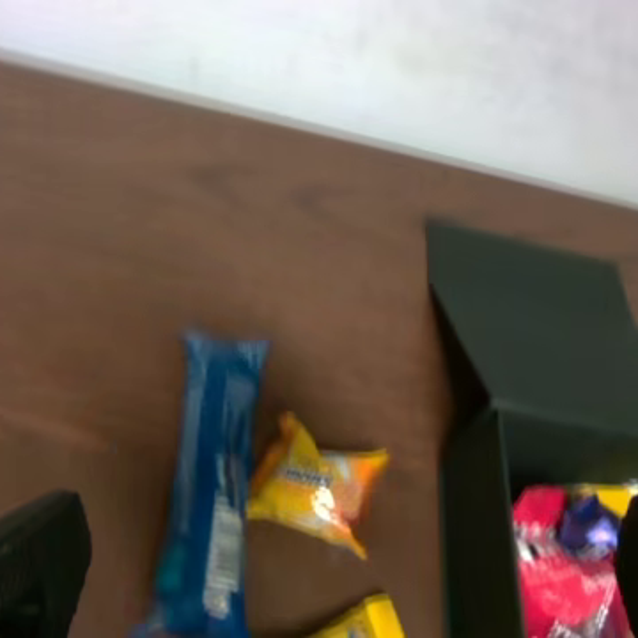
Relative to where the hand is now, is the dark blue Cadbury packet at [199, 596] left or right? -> left
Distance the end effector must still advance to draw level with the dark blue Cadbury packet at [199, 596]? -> about 10.8 cm
